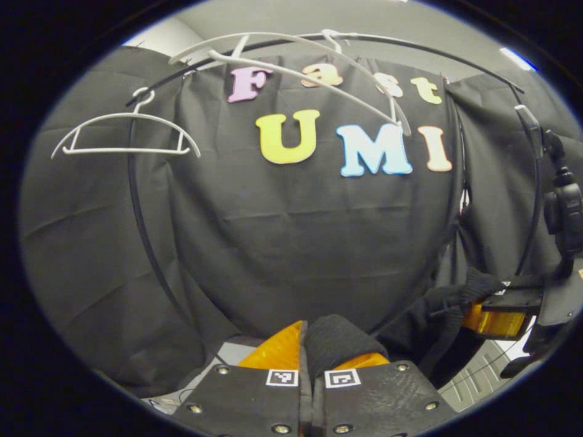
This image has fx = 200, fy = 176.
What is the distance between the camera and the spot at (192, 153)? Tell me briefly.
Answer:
Roughly 904 millimeters from the viewpoint.
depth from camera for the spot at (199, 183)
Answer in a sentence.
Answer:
That's 913 millimeters.
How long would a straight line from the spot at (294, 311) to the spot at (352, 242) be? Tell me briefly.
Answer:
About 529 millimeters apart.
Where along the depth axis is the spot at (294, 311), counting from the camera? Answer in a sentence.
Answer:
I'd estimate 959 millimeters.
